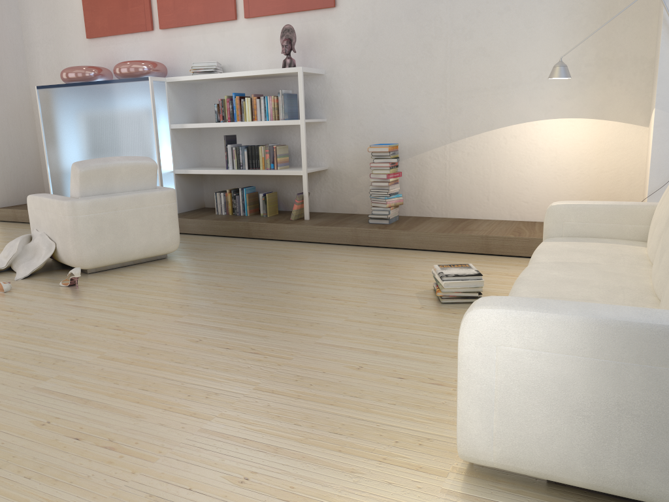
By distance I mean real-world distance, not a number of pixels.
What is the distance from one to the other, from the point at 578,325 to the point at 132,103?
17.7 ft

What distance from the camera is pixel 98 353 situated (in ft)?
9.32

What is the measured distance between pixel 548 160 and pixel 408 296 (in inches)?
84.3

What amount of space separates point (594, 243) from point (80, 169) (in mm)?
3489

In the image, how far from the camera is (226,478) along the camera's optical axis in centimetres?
181

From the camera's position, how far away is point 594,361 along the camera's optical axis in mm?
1493

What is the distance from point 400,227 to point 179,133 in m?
2.68

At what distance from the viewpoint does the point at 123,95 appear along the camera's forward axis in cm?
589

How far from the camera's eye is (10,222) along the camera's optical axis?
23.1 ft

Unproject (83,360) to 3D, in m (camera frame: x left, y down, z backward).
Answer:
(1.20, 0.52, -2.77)

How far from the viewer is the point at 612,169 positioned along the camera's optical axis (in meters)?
4.69

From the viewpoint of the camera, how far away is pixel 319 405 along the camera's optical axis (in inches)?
88.7

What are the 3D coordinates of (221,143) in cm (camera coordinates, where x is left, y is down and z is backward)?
(123, -117, -630)

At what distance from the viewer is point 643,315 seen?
1462 millimetres

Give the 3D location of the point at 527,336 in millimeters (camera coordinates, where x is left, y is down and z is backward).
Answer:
(-518, 231, -1556)

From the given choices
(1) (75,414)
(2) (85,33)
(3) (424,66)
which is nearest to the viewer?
(1) (75,414)

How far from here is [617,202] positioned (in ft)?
10.8

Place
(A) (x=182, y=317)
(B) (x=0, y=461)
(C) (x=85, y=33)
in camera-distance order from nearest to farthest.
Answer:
1. (B) (x=0, y=461)
2. (A) (x=182, y=317)
3. (C) (x=85, y=33)

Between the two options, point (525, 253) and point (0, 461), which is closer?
point (0, 461)

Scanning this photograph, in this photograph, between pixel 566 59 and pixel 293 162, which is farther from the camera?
pixel 293 162

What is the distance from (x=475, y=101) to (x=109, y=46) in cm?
431

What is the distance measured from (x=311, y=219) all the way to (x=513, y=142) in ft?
6.42

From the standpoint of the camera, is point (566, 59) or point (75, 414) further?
point (566, 59)
